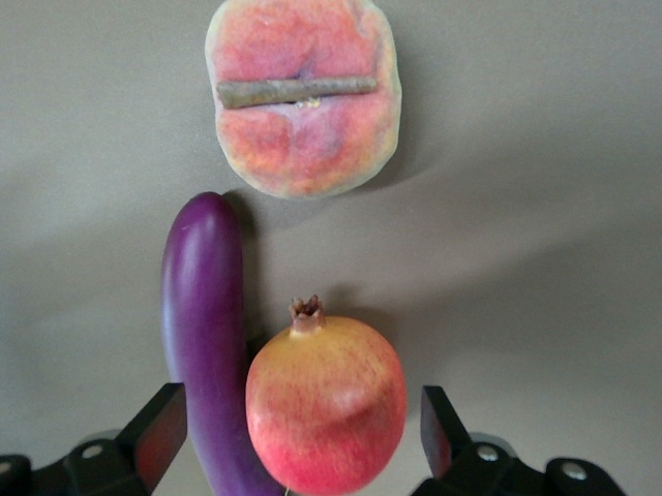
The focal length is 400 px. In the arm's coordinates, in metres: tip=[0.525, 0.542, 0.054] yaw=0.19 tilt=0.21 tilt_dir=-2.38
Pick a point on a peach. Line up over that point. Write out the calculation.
Peach: at (318, 147)
Spot straight below the gripper: (307, 395)
Gap right in the image ≈ 0.008 m
Gap up in the image ≈ 0.098 m
Image right, in the arm's axes = (cos(yaw), sin(yaw)) = (cos(0.19), sin(0.19)) = (0.982, 0.189)
Image up, in the arm's axes = (-sin(yaw), cos(yaw)) = (-0.189, 0.982)
Move = gap right × image right + gap up × image up = 0.008 × (0.982, 0.189) + 0.098 × (-0.189, 0.982) = (-0.011, 0.098) m
New position = tip + move = (0.525, 0.542) + (-0.011, 0.098) = (0.514, 0.640) m
Length of the move = √((-0.011)² + 0.098²) = 0.099 m
Lined up before the move (within 0.02 m)? 0.099 ≥ 0.02, so no
